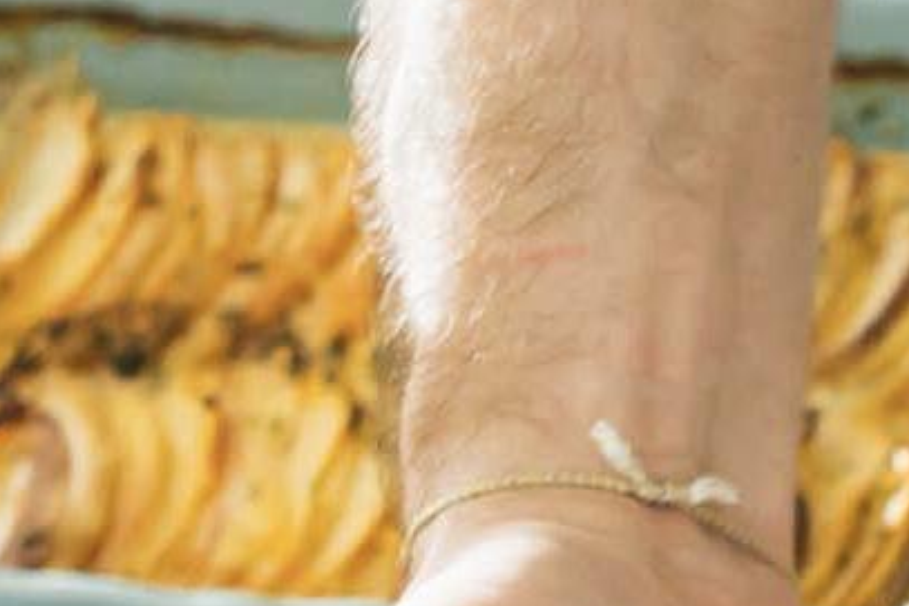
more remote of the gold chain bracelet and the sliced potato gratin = sliced potato gratin
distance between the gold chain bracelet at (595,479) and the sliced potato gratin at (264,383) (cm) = 20.2
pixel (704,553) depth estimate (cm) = 94.0
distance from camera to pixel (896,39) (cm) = 116.7
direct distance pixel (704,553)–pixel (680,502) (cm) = 1.1
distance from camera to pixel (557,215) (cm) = 95.5
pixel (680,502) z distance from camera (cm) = 93.6
